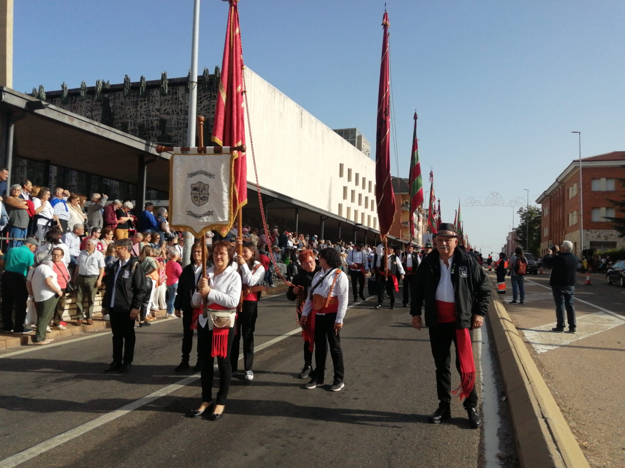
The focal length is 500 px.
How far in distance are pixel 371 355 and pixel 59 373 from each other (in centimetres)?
455

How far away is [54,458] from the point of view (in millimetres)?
3996

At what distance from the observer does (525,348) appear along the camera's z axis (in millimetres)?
7996

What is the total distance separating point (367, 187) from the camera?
56188 millimetres

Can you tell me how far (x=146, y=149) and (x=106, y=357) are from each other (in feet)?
30.6

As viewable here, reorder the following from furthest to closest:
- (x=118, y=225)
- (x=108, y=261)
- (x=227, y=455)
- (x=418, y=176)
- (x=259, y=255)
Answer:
(x=418, y=176), (x=118, y=225), (x=108, y=261), (x=259, y=255), (x=227, y=455)

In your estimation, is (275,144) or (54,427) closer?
(54,427)

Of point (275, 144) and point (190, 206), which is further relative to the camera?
point (275, 144)

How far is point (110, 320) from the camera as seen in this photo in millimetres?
6816

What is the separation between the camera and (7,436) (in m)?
4.46

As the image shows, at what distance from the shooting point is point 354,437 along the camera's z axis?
452cm

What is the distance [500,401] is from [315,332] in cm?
230

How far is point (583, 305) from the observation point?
15.8 m

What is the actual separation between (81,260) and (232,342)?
5704 mm

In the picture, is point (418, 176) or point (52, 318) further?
point (418, 176)

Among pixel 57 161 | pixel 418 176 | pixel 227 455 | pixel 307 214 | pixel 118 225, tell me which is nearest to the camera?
pixel 227 455

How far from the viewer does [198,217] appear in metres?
5.65

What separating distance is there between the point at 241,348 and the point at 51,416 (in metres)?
3.63

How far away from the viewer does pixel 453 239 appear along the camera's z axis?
5086 millimetres

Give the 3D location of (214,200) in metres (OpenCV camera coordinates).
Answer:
(-1.11, -0.38, 5.62)

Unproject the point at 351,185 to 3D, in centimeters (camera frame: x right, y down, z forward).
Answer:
(394, -484, 4994)

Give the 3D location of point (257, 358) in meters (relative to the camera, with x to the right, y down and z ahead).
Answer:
(-0.84, 1.90, 7.59)

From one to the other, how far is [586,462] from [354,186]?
47469 mm
